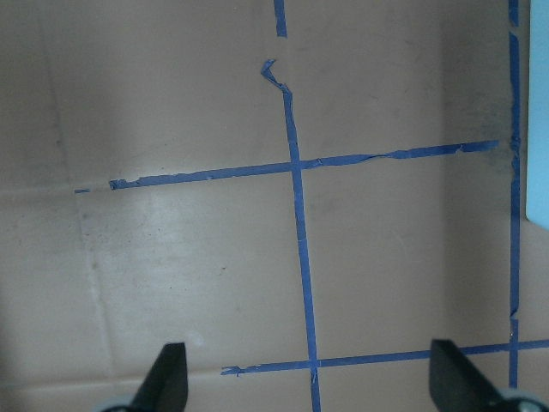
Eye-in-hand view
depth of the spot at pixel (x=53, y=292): 47 centimeters
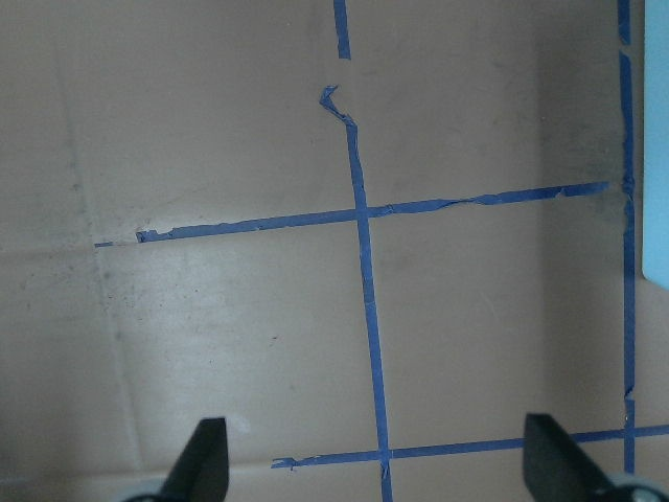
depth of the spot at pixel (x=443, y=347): 46 centimeters
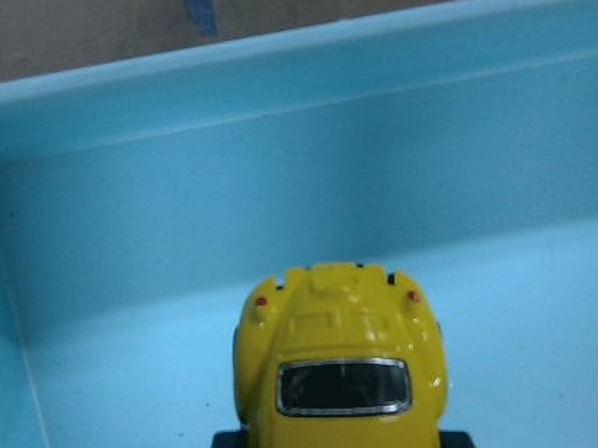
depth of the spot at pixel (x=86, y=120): 19 centimeters
